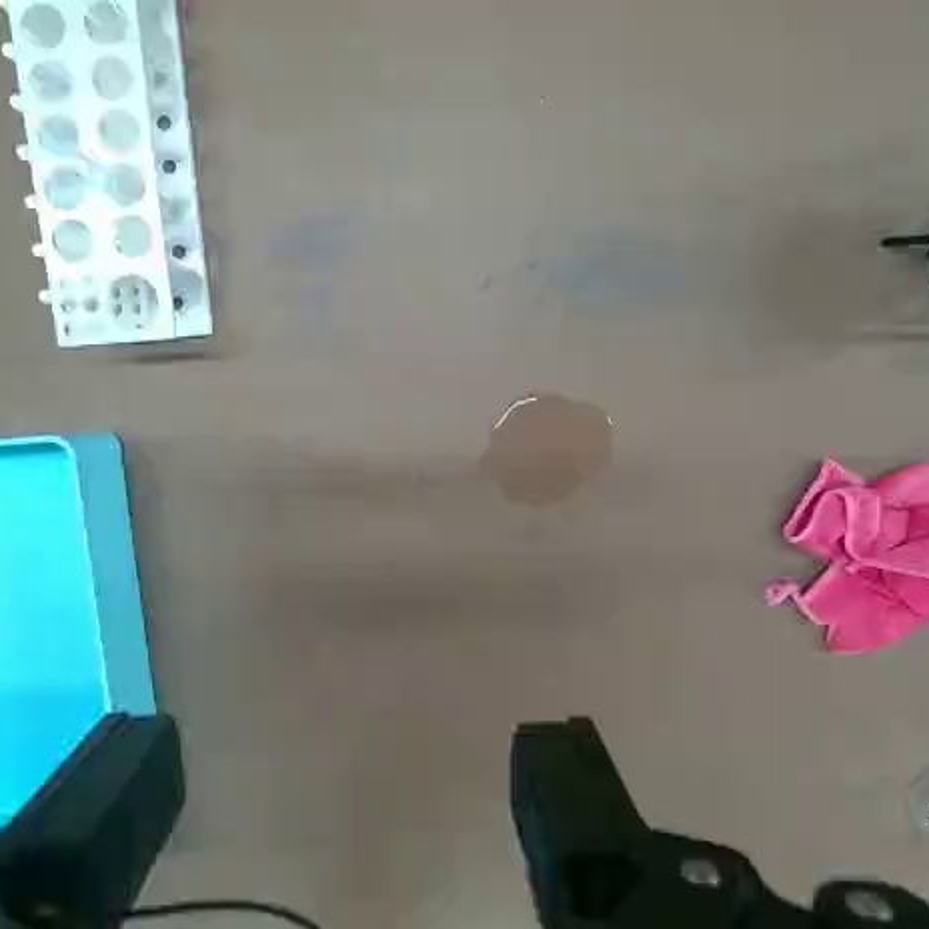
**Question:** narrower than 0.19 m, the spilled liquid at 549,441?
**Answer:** Yep.

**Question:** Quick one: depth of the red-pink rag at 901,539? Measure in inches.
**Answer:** 21.7 in.

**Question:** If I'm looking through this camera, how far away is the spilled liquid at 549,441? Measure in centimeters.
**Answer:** 56.2 cm.

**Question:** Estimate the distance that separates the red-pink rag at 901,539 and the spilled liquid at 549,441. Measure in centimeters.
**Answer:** 26.2 cm.

